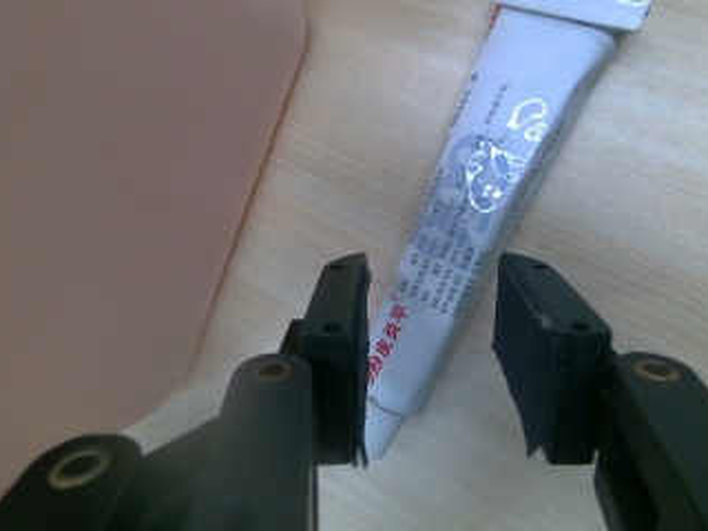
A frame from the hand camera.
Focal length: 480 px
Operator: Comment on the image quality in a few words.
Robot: Slightly blurry and grainy, with glare on the tube.
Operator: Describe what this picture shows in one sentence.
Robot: A white ointment-style tube with red and dark printed text lies on a pale wood-grain surface between two black gripper fingers, with a flat pinkish-beige object at the left.
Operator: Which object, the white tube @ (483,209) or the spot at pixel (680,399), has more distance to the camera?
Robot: That would be the white tube @ (483,209).
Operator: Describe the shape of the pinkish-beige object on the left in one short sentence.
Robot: It is flat with straight edges and rounded corners.
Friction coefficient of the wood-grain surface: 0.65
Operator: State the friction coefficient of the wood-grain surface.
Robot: 0.65
